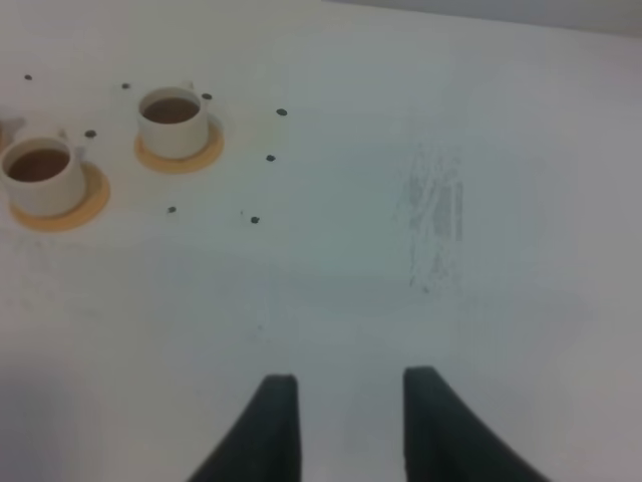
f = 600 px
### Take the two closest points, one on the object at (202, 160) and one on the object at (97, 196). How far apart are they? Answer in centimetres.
3.0 centimeters

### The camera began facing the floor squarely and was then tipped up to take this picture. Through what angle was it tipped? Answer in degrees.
40°

